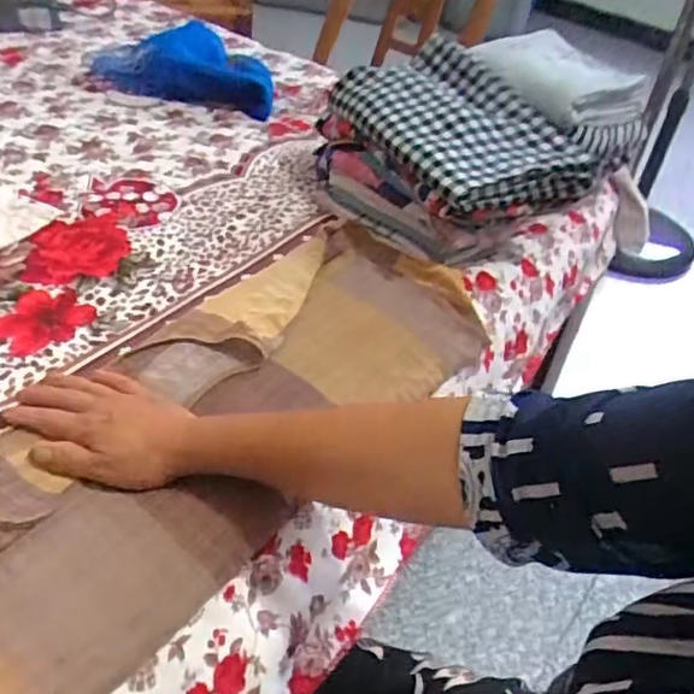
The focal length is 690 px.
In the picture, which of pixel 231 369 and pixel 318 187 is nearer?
pixel 231 369

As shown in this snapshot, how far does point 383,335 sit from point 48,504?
297 mm

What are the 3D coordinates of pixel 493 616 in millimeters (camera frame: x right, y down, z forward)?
(204, 375, 958)

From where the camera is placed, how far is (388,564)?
0.546m

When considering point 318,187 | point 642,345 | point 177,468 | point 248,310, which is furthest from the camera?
point 642,345

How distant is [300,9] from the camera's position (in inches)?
102.23

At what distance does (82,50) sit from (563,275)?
78.0 cm

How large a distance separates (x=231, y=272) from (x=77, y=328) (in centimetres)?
15.5

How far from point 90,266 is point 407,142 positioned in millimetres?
333

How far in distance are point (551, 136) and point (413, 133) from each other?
13.8cm

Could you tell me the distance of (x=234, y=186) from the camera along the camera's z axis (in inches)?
31.43

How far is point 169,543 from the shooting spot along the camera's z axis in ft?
1.448

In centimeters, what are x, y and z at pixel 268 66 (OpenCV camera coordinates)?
(-12.1, -42.8, 105.0)

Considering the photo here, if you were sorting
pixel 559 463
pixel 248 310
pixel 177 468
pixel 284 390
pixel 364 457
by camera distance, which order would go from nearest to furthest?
1. pixel 559 463
2. pixel 364 457
3. pixel 177 468
4. pixel 284 390
5. pixel 248 310

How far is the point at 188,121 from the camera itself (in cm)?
91.2

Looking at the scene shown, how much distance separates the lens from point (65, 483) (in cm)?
47.0

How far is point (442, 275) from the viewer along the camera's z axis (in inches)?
26.49

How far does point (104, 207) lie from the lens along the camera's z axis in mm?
742

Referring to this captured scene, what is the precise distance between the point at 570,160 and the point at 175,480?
1.509 feet

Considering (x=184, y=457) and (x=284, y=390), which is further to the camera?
(x=284, y=390)

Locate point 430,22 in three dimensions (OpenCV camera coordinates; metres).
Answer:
(0.174, -0.676, 1.431)

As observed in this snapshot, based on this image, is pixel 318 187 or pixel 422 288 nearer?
pixel 422 288

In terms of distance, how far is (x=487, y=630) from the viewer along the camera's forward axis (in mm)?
947
